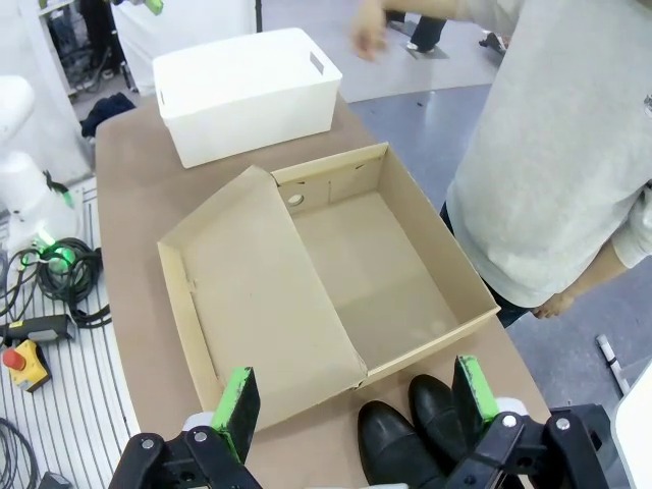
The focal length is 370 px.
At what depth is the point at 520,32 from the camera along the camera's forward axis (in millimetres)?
445

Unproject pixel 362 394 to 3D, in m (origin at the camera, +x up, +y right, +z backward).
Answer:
(-0.207, 0.054, -0.510)

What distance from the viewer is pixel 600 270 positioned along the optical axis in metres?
0.577

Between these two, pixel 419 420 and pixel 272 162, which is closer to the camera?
pixel 419 420

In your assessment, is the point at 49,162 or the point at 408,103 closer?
the point at 49,162

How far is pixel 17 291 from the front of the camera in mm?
609

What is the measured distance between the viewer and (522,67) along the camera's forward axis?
45.9 centimetres

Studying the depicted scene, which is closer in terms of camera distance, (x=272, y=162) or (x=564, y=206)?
(x=564, y=206)

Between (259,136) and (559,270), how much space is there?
63.7cm

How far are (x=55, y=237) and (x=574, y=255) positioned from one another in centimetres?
103.6

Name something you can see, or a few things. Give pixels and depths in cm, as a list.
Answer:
- shoes (408, 439): 43.7 cm

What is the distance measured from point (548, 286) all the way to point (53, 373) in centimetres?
100.9

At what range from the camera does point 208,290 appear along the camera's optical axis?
55.0 centimetres

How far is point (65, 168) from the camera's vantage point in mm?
1575

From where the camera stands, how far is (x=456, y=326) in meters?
0.570

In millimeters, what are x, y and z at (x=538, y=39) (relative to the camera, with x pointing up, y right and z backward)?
(309, 308, -407)

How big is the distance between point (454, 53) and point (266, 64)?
2.865 m

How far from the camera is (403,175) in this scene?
0.587 metres
